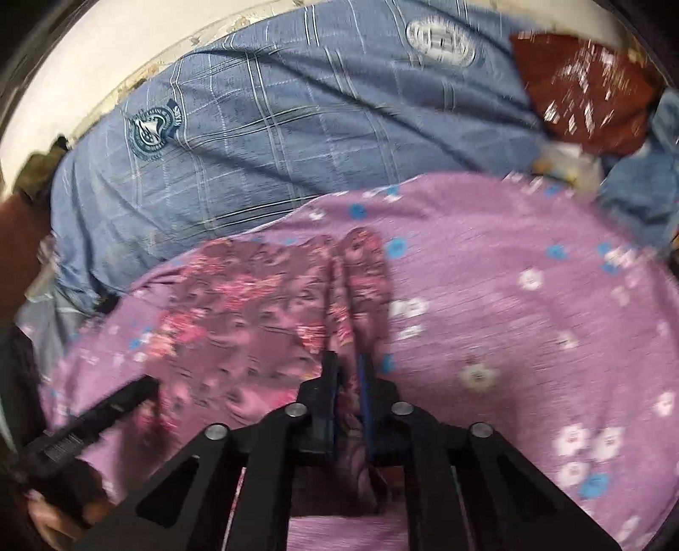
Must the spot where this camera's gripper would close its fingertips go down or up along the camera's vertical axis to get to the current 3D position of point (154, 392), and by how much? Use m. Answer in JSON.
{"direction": "down", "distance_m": 0.036}

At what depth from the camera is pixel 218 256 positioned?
277 millimetres

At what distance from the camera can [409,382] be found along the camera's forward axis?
0.546 ft

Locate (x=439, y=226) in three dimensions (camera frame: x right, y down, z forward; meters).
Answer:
(0.107, -0.072, 0.273)

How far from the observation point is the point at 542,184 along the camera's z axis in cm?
29.9

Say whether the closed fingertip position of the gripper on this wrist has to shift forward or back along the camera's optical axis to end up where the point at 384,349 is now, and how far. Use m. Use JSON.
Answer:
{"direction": "forward", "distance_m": 0.063}

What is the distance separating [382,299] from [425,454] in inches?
6.78

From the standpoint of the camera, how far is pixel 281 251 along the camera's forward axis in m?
0.28

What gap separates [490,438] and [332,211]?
319mm

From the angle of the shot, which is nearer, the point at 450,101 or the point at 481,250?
the point at 481,250

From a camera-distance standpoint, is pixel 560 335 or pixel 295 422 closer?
pixel 295 422

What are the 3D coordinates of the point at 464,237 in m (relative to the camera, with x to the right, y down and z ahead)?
(0.126, -0.055, 0.250)

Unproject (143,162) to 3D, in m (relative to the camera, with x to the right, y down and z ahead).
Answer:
(-0.386, -0.246, 0.343)

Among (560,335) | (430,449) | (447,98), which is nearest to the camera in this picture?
(430,449)

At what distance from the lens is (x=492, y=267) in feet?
0.71

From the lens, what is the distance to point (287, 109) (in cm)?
31.7

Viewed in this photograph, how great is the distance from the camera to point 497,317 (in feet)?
0.59

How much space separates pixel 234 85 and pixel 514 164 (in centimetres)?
48.6

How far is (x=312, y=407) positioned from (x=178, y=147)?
18.58 inches

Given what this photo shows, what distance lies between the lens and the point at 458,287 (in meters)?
0.21

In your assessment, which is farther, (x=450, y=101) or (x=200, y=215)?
(x=200, y=215)

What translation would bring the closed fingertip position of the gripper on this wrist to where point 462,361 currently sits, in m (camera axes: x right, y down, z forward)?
(0.082, 0.014, 0.037)

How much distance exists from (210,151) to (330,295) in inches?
13.05

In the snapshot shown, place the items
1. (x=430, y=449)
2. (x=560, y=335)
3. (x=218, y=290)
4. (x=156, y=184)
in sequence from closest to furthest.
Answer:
(x=430, y=449)
(x=560, y=335)
(x=218, y=290)
(x=156, y=184)

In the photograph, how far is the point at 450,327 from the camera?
19.0 cm

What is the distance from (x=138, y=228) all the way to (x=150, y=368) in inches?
14.53

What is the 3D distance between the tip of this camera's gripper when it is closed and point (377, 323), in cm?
7.6
